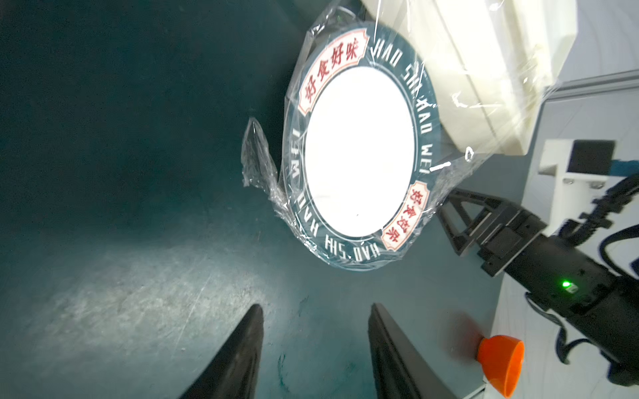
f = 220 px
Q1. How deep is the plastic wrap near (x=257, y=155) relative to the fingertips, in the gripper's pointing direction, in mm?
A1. Looks like 91 mm.

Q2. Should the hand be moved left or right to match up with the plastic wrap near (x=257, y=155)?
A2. Easy: left.

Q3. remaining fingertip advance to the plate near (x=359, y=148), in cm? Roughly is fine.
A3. Approximately 14 cm.

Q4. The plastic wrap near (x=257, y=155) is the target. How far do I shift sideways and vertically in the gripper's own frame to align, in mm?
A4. Move the gripper 42 mm left and 40 mm up.

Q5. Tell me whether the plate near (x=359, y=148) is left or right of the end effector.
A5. That's right.

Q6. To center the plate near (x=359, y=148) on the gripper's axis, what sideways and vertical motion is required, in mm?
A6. In the gripper frame, pointing the fingers straight at the plate near (x=359, y=148) calls for a shift of 39 mm right and 32 mm up.

